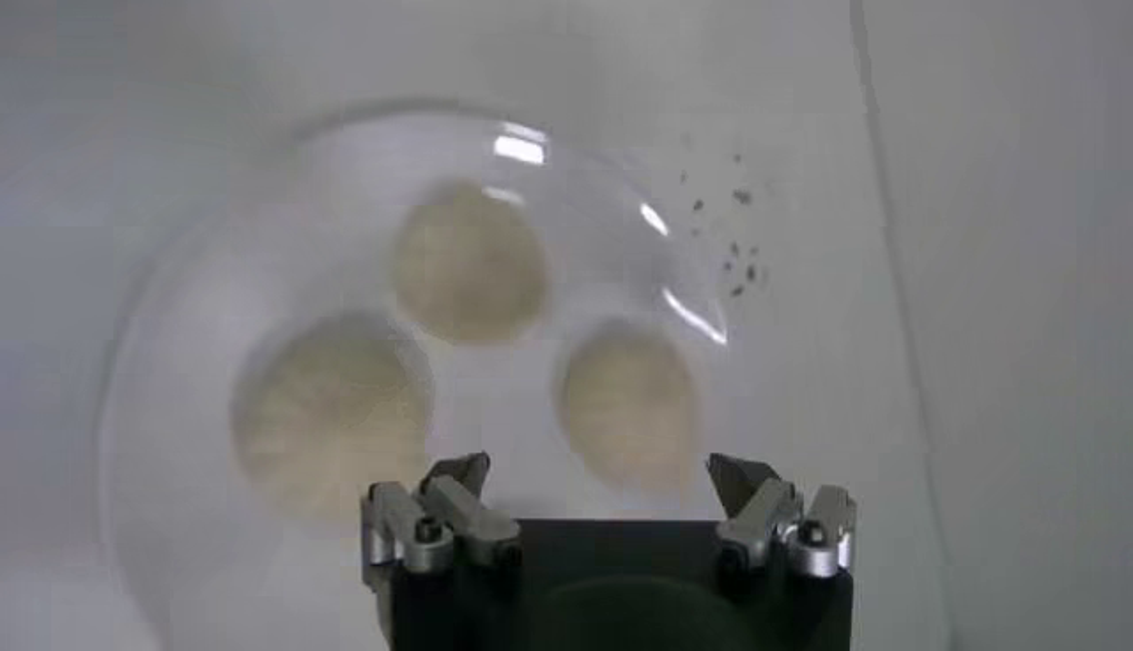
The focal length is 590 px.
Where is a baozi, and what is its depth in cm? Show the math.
Location: (629, 407)
Edge pixels: (627, 321), (627, 489)
Apparent size = 489 - 321 = 168 px
True size ≈ 9.9 cm
Depth = focal length · true size / apparent size = 590 · 9.9 / 168 = 34.8 cm
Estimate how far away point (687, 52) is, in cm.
41.8
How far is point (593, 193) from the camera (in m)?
0.344
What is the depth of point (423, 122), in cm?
30.5
